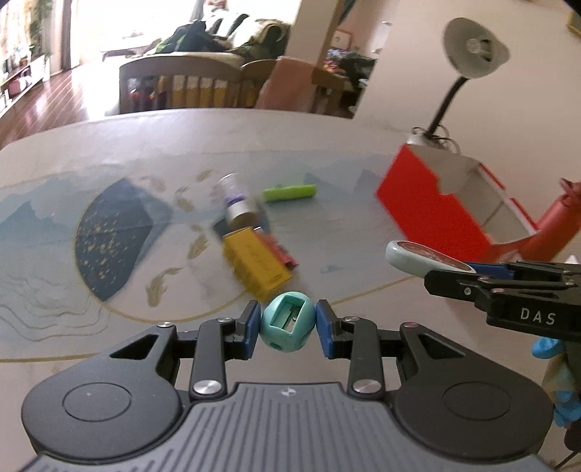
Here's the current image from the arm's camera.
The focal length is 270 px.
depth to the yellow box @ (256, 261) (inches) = 10
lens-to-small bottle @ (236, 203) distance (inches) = 11
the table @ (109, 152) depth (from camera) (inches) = 14
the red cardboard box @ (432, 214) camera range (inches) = 13
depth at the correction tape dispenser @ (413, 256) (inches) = 7
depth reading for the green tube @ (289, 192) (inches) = 14
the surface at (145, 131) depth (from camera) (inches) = 16
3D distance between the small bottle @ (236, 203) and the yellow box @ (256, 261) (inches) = 3
